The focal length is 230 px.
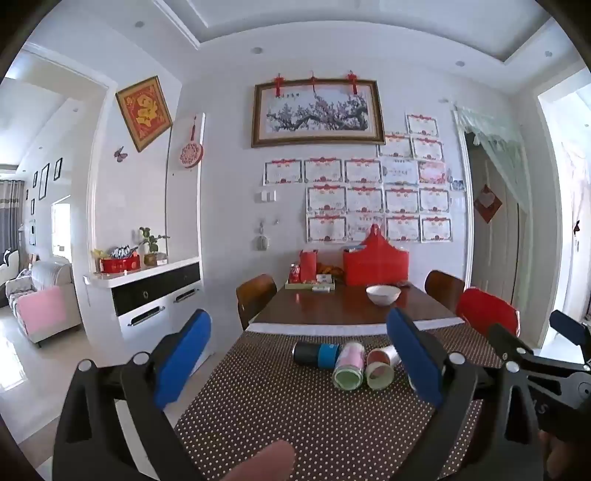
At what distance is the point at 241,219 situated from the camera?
5.526 feet

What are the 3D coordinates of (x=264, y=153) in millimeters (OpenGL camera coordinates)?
(-247, 713, -1612)

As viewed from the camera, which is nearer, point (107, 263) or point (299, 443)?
point (299, 443)

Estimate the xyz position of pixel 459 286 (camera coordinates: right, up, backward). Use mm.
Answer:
(888, -210, -1001)

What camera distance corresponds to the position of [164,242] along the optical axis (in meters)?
1.743

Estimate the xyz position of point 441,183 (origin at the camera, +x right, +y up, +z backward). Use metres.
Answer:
(1.125, 0.500, -1.456)

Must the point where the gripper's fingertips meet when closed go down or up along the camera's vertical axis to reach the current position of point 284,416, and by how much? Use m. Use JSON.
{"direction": "down", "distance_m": 0.308}

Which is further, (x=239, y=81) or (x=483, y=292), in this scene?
(x=239, y=81)

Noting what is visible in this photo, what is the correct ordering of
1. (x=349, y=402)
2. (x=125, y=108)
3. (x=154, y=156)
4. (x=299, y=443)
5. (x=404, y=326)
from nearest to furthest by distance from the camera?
(x=404, y=326)
(x=299, y=443)
(x=349, y=402)
(x=125, y=108)
(x=154, y=156)

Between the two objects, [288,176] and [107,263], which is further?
[288,176]

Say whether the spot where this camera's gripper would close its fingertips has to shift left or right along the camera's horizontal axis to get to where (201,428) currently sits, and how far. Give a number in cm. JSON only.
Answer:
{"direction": "left", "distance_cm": 18.6}

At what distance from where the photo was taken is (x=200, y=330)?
0.103 meters

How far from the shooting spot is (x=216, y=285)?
1.761 m

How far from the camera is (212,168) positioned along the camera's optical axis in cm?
167.6

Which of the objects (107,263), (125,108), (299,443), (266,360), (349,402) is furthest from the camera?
(125,108)

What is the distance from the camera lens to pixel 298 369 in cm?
54.8

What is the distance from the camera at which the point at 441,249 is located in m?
1.503

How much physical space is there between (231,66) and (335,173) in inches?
57.95

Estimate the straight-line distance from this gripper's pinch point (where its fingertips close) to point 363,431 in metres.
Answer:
0.381

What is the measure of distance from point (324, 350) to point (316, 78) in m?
1.887

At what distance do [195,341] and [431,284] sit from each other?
1535mm

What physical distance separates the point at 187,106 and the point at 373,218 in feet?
6.375

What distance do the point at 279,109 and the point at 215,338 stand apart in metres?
1.991

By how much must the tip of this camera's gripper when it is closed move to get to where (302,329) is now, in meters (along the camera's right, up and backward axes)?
(0.019, -0.266, -0.669)

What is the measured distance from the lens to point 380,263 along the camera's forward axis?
136.7cm

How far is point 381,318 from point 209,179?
158.9cm

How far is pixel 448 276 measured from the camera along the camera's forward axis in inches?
45.53
